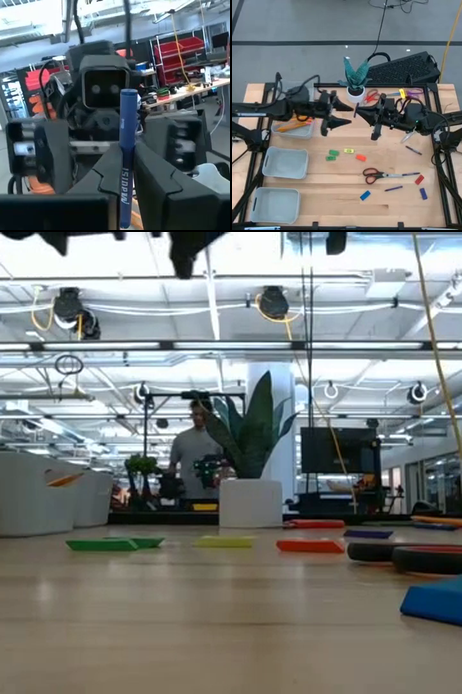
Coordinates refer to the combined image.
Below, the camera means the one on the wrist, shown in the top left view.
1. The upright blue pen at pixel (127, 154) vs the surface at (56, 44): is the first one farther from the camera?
no
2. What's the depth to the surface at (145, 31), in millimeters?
5019
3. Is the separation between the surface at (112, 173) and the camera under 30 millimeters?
no
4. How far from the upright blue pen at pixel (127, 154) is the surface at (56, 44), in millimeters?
5436
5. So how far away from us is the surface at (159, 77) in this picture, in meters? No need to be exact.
4.22
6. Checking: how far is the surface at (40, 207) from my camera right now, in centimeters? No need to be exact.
3
